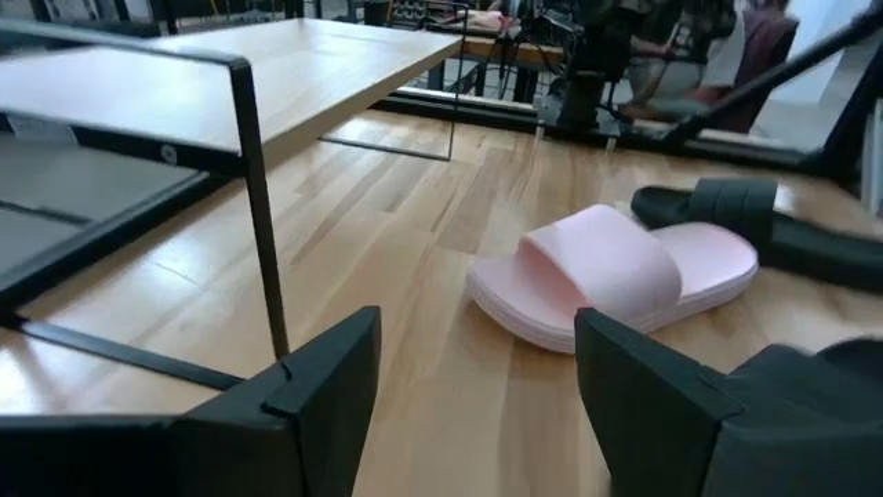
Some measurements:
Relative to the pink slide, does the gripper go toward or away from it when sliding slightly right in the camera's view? Toward
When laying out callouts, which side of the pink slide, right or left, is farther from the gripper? Right
